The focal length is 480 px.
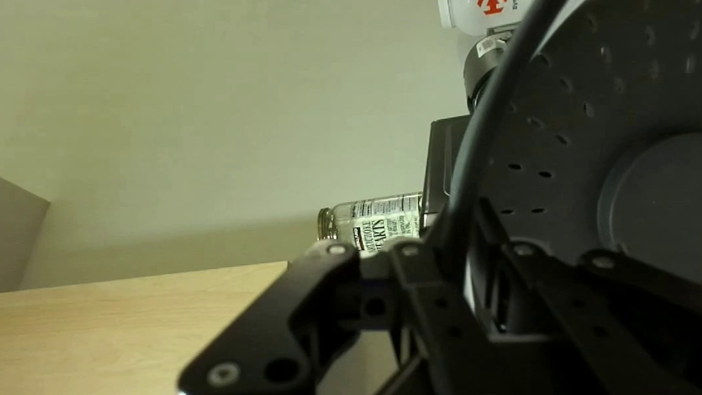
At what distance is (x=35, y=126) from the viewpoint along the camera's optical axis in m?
1.537

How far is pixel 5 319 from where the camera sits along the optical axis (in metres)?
1.083

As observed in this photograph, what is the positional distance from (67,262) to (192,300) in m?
0.640

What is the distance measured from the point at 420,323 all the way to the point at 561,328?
2.7 cm

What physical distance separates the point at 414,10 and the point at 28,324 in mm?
1178

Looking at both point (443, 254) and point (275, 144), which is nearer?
point (443, 254)

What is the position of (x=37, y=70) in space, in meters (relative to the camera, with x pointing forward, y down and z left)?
(1.639, -0.420, 1.030)

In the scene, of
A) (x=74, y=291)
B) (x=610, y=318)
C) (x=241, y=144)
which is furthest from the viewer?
(x=241, y=144)

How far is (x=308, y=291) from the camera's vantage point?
0.360 feet

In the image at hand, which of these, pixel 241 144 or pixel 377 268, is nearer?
pixel 377 268

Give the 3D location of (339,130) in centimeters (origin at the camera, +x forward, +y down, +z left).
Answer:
(124.2, -17.2, 3.0)

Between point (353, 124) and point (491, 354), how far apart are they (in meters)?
1.177

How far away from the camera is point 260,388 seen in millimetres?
86

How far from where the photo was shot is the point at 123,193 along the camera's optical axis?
53.43 inches

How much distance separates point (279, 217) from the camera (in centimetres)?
120.7

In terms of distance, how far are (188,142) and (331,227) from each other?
0.785 metres

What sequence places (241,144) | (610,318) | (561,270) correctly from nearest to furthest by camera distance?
(610,318) < (561,270) < (241,144)

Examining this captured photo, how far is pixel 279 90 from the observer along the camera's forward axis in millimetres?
1331

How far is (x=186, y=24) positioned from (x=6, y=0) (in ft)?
2.840

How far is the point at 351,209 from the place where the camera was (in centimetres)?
71.4

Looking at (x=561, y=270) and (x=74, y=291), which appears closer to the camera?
(x=561, y=270)

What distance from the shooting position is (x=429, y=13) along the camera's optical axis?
1.304 m

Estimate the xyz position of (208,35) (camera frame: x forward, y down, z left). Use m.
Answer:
(1.462, -0.485, 0.425)
